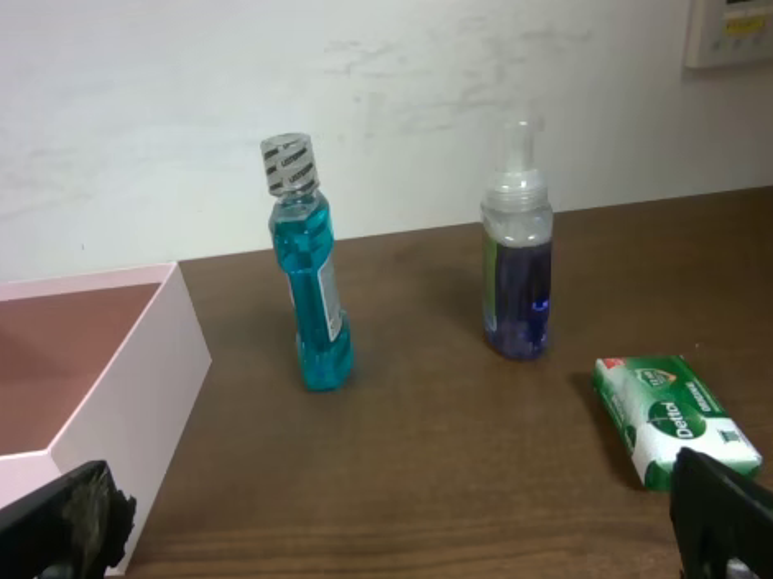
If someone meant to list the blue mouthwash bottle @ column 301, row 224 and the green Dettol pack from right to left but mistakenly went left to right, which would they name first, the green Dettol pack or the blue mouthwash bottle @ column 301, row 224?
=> The blue mouthwash bottle
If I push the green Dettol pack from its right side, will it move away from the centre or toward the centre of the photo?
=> Toward the centre
